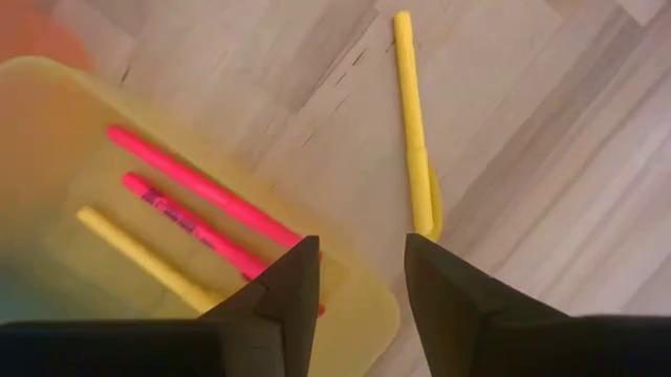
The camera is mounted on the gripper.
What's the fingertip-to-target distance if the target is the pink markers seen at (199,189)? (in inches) Roughly 4.7 in.
